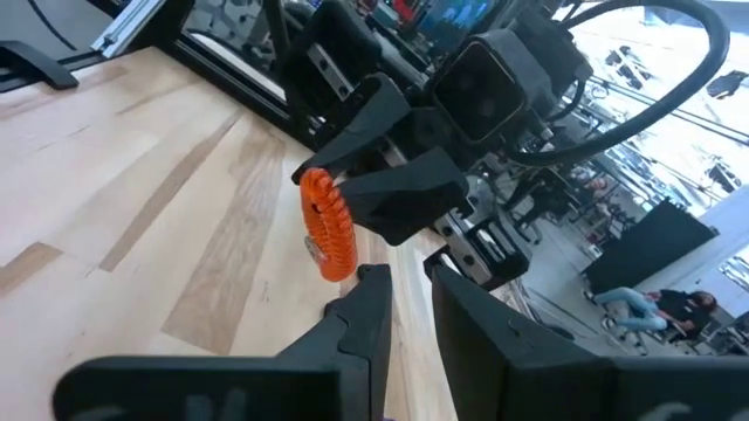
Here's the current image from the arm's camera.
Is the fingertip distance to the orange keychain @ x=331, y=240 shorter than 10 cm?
yes
